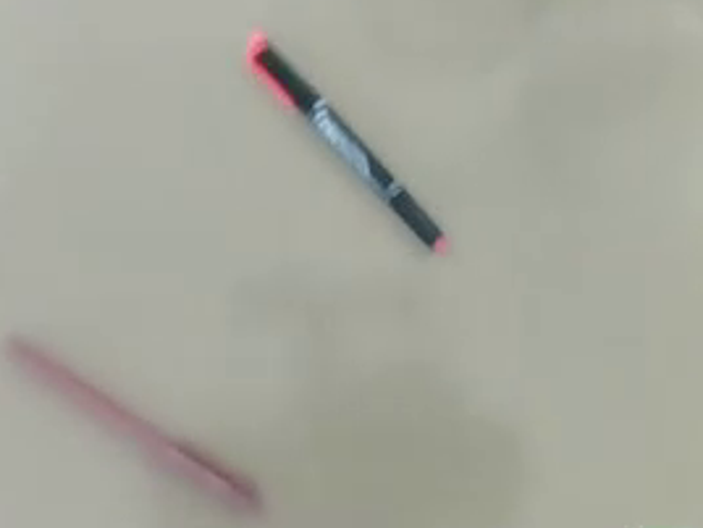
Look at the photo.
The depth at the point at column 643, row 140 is 44.9 cm.
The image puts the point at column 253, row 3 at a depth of 46.3 cm.
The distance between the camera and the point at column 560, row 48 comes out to 45.6 cm.
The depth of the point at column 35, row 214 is 45.4 cm.
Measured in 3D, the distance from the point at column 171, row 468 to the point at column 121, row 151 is 15.5 cm.
